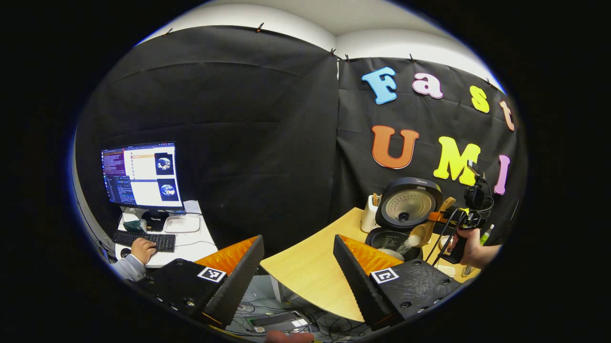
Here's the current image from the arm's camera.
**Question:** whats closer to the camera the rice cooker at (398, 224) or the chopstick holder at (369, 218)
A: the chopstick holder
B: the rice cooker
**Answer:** B

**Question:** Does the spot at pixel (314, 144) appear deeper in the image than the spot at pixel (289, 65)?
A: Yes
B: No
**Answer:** A

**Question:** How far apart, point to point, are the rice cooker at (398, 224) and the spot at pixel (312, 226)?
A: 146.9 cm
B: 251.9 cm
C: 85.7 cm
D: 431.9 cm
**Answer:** C

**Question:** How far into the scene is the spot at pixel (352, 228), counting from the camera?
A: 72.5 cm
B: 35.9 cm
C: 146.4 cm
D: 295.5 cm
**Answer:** A

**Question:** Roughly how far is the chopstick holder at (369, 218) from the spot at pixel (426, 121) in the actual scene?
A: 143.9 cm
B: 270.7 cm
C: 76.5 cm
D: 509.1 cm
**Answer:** C

